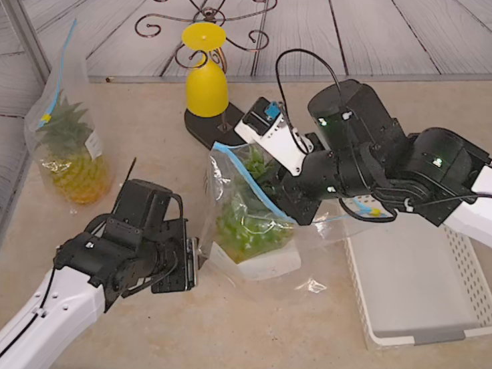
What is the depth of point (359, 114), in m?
0.483
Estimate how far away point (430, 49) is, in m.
1.220
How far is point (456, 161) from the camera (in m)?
0.473
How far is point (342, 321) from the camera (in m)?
0.862
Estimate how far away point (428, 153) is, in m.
0.476
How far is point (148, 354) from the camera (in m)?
0.830
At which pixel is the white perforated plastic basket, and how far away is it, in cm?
(412, 285), 87.8 cm
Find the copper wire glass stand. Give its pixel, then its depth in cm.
(211, 124), 111.8 cm
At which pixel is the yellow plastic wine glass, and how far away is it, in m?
(206, 83), 0.897 m
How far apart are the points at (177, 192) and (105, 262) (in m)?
0.143
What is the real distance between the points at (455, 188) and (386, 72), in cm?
84.9
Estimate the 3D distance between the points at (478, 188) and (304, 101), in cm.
75.7
